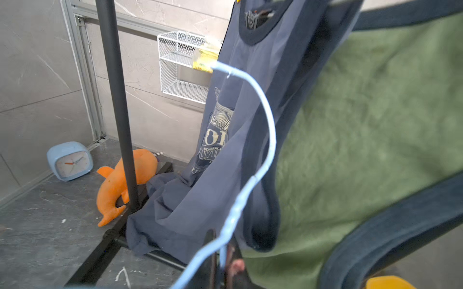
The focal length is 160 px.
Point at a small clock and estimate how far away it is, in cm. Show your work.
Position in the image: (70, 157)
Edge pixels: (63, 143), (76, 177)
Size in pixels = sqrt((76 - 63)**2 + (177 - 143)**2) = 36 px
Real size ~ 10.4 cm
Distance from the camera = focal length * real size / size in pixels = 160 * 10.4 / 36 = 46.2 cm
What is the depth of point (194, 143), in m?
0.649
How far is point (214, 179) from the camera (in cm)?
17.5
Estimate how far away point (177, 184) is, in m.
0.431
